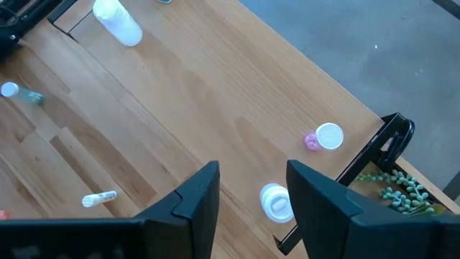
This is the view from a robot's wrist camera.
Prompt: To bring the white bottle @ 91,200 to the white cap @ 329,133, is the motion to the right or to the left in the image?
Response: right

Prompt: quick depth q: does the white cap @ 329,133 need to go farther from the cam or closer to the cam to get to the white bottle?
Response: farther

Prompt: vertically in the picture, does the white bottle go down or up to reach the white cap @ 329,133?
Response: up

